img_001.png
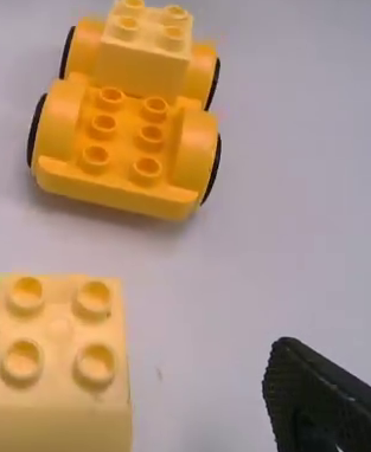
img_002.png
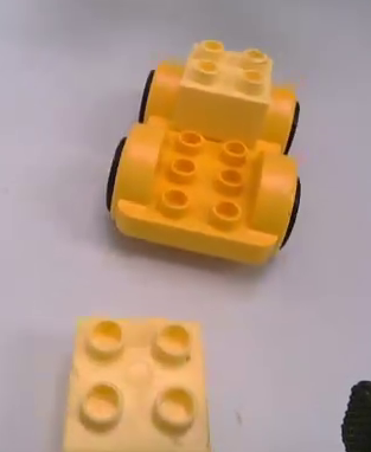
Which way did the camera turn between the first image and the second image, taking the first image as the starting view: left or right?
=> left
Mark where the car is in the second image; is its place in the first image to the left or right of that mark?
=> left
